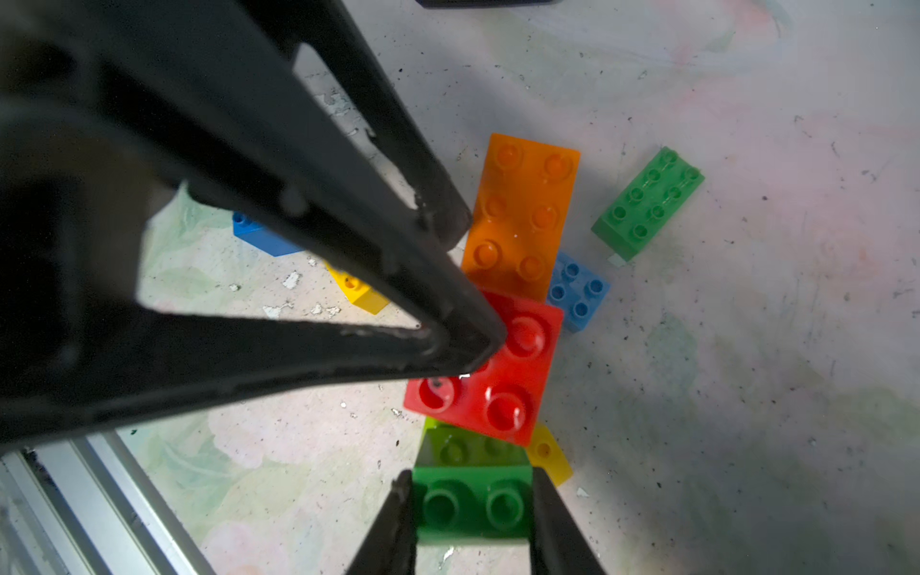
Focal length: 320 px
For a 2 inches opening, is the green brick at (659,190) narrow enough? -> yes
